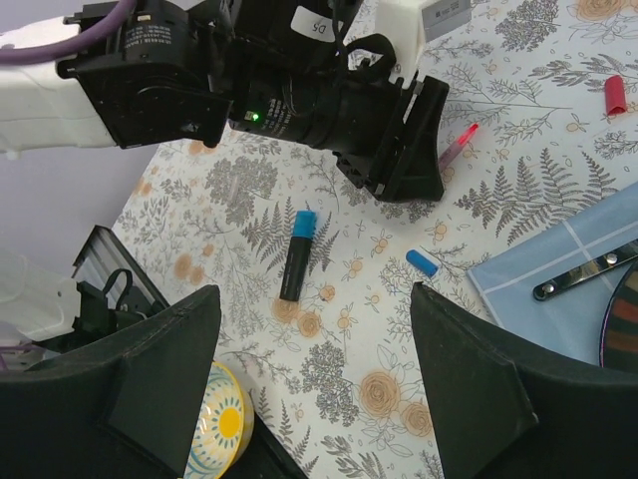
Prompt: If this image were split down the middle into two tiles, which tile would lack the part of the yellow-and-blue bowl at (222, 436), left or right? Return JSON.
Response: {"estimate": "right"}

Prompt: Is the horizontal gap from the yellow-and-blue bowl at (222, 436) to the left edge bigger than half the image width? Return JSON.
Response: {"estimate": "no"}

